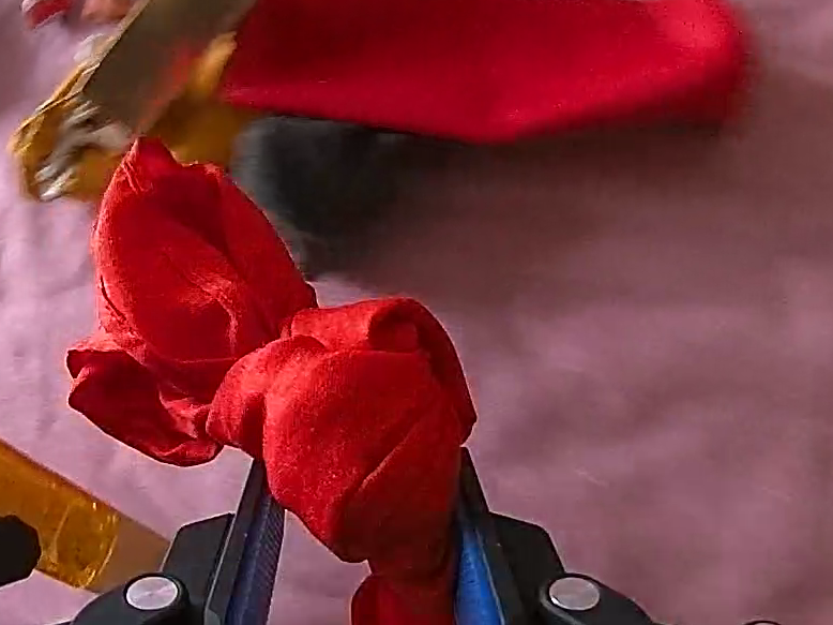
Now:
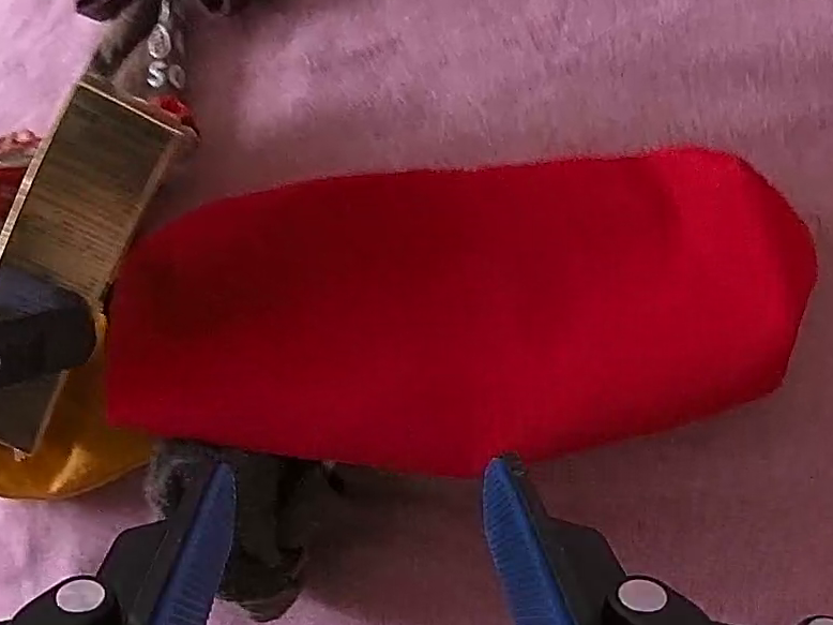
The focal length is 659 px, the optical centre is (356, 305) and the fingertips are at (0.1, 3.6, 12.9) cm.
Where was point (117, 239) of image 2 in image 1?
out of view
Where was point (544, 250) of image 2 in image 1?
[563, 30]
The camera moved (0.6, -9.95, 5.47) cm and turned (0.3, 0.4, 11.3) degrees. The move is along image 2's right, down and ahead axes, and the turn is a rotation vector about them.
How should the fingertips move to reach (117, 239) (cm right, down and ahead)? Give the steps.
In image 1: out of view, so can't triangulate
Estimated depth: about 18.6 cm
Right of the camera: about -7.1 cm
Down from the camera: about -2.0 cm
From the fingertips = (right, down, depth) - fingertips = (-7.1, -2.0, 18.6) - (0.1, 3.6, 12.9) = (-7.2, -5.6, 5.7) cm
Between the fingers? no
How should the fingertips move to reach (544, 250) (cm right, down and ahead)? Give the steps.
In image 1: (563, 30)
Lens distortion: too large to triangulate
Estimated depth: about 17.0 cm
Right of the camera: about 5.0 cm
Down from the camera: about -1.5 cm
From the fingertips = (right, down, depth) - fingertips = (5.0, -1.5, 17.0) - (0.1, 3.6, 12.9) = (4.9, -5.1, 4.1) cm
Between the fingers? no
